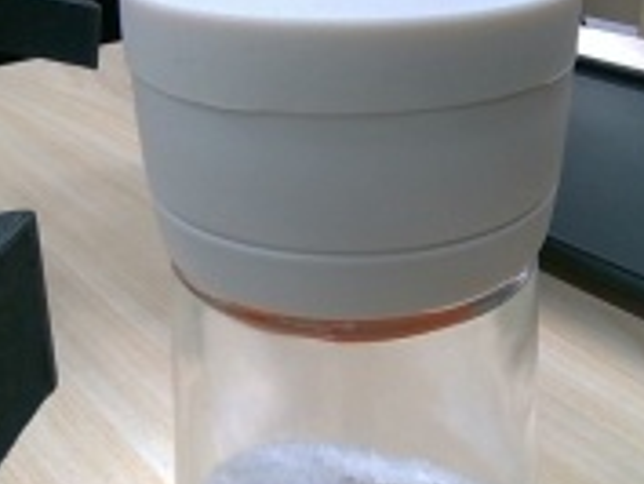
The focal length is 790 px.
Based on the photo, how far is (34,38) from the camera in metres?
0.306

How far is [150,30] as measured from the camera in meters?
0.081

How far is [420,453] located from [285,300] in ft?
0.090

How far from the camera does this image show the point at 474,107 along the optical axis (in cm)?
7.8

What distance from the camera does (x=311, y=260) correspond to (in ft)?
0.279

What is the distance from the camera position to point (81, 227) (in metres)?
0.342

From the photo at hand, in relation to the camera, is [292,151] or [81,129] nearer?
[292,151]

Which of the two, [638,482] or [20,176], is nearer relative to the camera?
[638,482]

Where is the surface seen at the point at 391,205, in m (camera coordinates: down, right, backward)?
(-0.004, 0.007, -0.081)

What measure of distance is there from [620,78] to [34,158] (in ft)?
1.088

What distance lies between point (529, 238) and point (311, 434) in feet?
0.116

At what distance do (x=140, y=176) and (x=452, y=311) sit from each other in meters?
0.313

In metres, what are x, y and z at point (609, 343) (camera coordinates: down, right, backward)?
(0.033, 0.093, -0.255)

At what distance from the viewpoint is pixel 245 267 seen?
0.290ft

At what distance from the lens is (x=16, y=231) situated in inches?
3.44

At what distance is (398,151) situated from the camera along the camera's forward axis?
0.078 metres

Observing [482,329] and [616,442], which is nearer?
[482,329]
